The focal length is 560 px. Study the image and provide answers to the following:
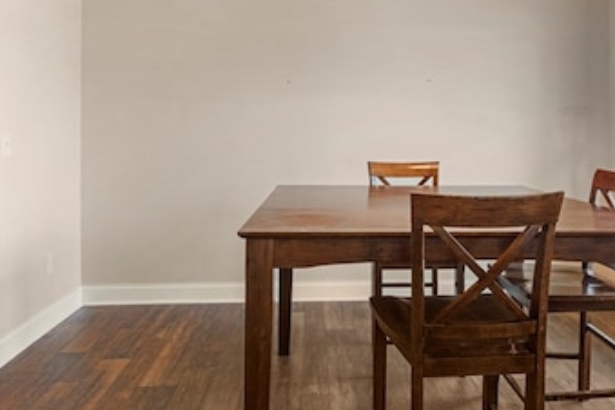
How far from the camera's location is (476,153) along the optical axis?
157 inches

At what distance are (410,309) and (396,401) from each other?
983 mm

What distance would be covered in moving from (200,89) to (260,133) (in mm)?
520

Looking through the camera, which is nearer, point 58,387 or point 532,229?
point 532,229

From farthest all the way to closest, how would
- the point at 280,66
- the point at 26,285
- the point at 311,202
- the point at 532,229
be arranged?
1. the point at 280,66
2. the point at 26,285
3. the point at 311,202
4. the point at 532,229

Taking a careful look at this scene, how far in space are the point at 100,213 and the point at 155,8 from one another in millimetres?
1491

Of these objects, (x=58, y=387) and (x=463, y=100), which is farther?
(x=463, y=100)

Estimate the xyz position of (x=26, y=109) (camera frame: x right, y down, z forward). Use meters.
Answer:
(-1.59, -0.55, 3.20)

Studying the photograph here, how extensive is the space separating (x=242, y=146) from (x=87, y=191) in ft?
3.67

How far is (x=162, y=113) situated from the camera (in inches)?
155

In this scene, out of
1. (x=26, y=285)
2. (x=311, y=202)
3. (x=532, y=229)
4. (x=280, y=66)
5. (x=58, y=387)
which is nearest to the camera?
(x=532, y=229)

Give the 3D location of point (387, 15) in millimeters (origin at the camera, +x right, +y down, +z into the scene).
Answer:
(573, -1361, 3849)

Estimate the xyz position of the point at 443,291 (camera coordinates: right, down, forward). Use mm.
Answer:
(961, 592, 3975)

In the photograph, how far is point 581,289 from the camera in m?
2.16

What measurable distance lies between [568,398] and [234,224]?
8.19 feet

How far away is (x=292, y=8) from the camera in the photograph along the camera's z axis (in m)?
3.85

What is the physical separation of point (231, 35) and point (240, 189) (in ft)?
3.59

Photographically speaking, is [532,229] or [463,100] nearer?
[532,229]

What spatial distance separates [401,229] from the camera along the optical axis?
1681mm

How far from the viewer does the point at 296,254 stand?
167cm

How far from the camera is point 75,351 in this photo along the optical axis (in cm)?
325

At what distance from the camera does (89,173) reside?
4.00 metres

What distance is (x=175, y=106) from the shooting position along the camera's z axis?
394 cm
